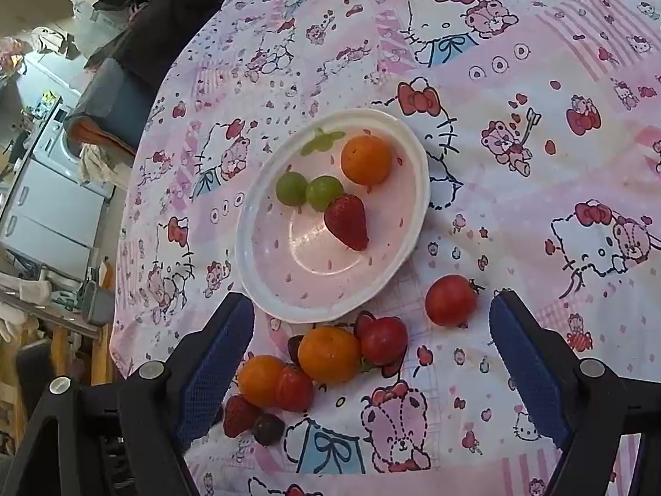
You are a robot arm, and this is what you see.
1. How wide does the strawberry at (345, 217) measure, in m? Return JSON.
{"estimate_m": 0.032}
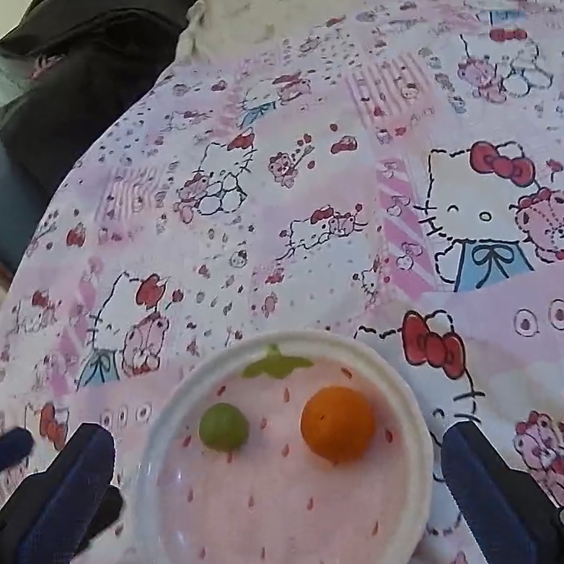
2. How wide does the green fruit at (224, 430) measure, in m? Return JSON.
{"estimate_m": 0.032}
